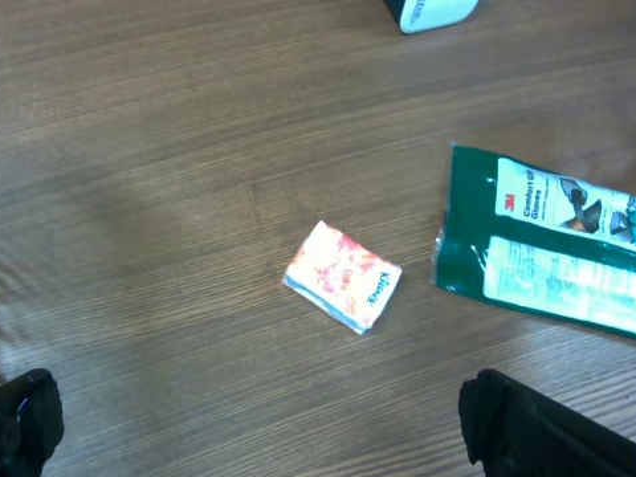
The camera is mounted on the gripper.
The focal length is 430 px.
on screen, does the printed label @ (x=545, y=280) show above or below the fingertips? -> In the image, the printed label @ (x=545, y=280) is above the fingertips.
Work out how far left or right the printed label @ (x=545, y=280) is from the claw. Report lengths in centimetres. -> It comes to 22.5cm right.
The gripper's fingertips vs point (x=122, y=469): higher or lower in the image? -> The gripper's fingertips are higher in the image.
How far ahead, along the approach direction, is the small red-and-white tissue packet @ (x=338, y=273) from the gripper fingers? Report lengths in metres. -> Something like 0.203m.
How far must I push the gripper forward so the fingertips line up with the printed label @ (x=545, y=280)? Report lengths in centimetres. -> 22.6cm along the approach axis.
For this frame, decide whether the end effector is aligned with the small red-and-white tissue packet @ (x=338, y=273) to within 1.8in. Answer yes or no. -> No.
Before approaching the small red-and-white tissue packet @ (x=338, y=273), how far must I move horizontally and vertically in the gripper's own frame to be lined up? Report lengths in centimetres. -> Move the gripper 5.2cm right and 8.9cm down.
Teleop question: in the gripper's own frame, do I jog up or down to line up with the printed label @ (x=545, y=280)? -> Move down.
